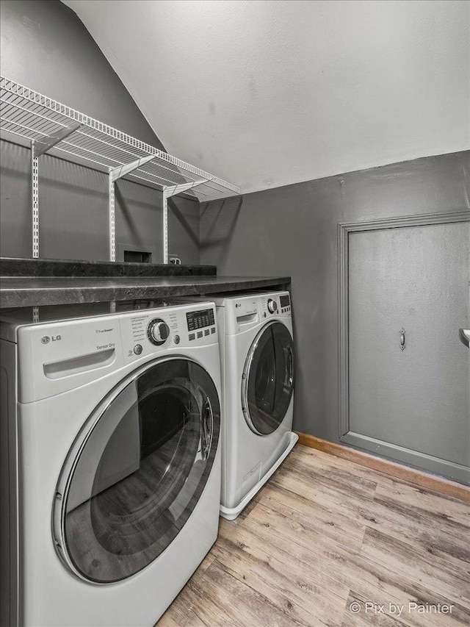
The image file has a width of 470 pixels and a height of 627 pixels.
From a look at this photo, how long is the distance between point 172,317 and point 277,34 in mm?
1307

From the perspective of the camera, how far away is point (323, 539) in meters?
1.31

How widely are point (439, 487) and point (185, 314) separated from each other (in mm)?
1642

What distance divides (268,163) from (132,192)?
2.80ft

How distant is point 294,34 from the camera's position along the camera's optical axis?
4.32 feet

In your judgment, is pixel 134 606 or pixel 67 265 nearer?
pixel 134 606

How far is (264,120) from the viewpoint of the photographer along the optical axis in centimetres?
170

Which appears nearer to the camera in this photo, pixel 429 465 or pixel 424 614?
pixel 424 614

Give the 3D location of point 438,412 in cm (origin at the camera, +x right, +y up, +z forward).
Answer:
(108, -53, 166)

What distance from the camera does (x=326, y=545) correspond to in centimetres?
128

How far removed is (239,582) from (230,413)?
577mm

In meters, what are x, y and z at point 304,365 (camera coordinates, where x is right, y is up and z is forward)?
(0.45, -0.34, 2.04)

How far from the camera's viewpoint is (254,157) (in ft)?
6.34

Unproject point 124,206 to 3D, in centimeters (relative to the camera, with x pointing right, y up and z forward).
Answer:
(-65, 63, 185)

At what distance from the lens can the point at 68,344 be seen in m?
0.70

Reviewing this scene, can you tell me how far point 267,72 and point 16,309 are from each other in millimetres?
1492

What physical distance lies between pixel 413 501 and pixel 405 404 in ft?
1.55

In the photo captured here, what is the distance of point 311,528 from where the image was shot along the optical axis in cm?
137

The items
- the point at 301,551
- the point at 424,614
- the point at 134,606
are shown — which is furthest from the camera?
the point at 301,551

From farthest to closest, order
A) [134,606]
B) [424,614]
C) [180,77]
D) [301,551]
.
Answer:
[180,77]
[301,551]
[424,614]
[134,606]

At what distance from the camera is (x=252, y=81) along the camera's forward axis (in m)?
1.54

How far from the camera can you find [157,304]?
3.70 ft

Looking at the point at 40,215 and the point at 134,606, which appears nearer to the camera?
the point at 134,606
